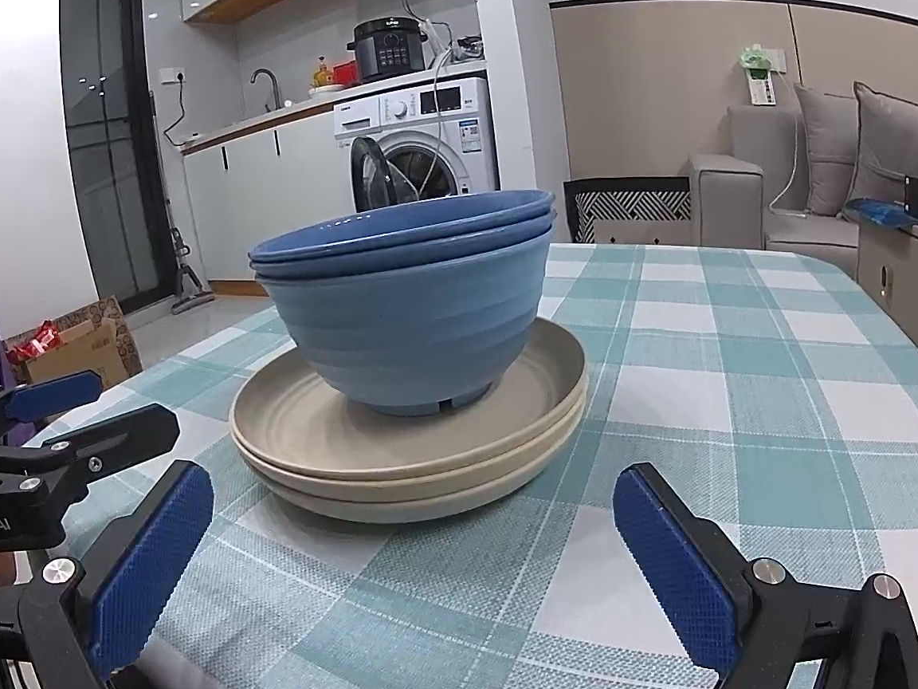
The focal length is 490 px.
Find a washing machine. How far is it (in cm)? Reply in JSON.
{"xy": [432, 130], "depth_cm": 154.2}
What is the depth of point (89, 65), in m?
1.820
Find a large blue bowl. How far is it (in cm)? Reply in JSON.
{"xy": [406, 256], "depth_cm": 18.6}
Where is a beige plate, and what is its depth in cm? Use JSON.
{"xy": [291, 421], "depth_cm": 28.1}
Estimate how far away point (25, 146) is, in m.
1.189
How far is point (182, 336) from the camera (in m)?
2.023
